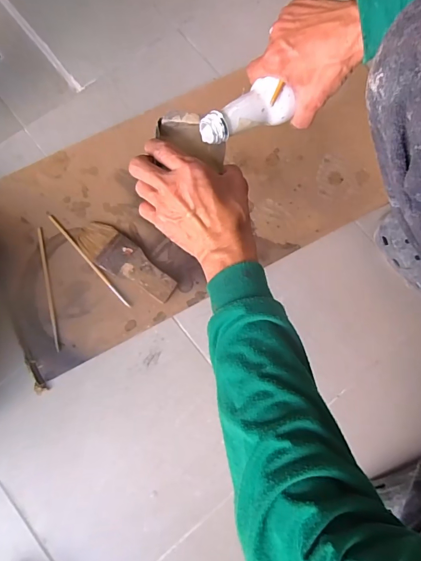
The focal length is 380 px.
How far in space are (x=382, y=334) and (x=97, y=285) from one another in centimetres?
41.1

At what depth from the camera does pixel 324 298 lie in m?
0.556

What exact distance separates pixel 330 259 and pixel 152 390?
31.5 centimetres

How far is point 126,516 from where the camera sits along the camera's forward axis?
48.2 cm

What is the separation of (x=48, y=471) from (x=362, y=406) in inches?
16.45

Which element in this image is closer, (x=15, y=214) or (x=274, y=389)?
(x=274, y=389)

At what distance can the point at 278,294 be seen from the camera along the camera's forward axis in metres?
0.547

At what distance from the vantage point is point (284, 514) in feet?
0.711

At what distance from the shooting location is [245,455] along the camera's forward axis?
256 mm

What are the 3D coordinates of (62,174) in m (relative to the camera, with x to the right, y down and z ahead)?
(-0.220, -0.158, 0.557)

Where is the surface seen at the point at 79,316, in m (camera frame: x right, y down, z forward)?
(-0.181, 0.050, 0.523)

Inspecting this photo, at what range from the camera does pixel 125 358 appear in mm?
520

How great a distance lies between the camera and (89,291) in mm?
529

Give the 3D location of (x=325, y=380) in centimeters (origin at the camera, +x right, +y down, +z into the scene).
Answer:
(15.8, 13.7, 52.7)

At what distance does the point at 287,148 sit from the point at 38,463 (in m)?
0.557

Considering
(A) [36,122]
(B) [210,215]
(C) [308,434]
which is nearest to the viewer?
(C) [308,434]

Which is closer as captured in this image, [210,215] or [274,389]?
[274,389]

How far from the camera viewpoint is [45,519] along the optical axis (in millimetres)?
478

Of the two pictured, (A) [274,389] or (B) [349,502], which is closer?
(B) [349,502]

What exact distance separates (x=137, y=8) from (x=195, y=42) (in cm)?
11.8

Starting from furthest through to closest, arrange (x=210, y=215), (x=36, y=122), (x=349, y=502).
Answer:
(x=36, y=122) → (x=210, y=215) → (x=349, y=502)

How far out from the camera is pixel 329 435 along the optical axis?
0.244 meters

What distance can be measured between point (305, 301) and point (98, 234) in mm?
309
